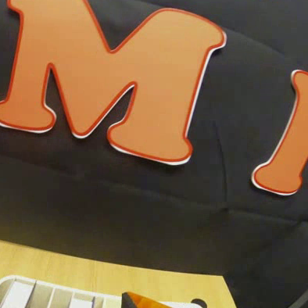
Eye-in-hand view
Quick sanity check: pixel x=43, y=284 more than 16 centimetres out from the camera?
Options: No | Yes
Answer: Yes
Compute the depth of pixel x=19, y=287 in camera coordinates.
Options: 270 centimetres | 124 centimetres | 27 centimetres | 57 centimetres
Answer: 27 centimetres
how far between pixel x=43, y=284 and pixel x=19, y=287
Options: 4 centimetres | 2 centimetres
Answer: 4 centimetres
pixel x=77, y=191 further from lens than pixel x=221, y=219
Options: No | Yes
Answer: No
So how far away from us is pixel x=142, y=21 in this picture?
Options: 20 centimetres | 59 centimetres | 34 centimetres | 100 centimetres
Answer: 34 centimetres
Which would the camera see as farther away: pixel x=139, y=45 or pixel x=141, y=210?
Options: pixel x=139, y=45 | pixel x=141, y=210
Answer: pixel x=141, y=210
